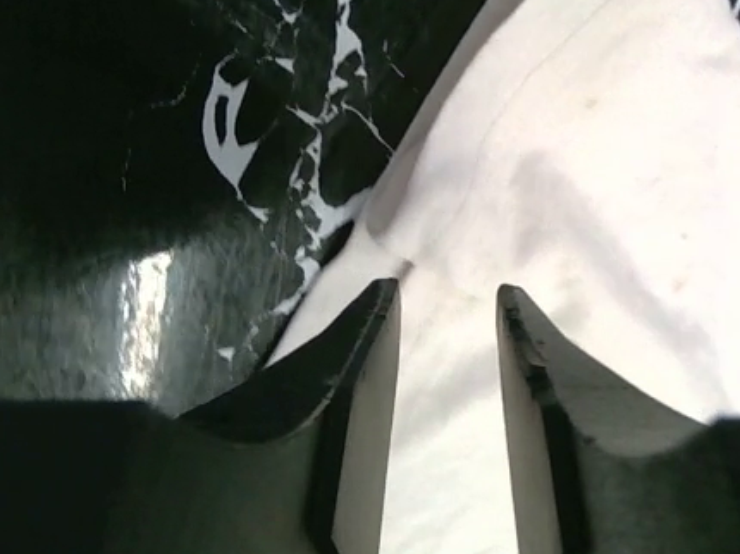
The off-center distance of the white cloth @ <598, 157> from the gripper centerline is 4.6 centimetres to the right.
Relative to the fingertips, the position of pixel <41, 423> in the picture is lower.
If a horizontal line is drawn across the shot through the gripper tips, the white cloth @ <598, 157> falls above it.
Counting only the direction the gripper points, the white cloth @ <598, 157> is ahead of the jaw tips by 6.8 centimetres.
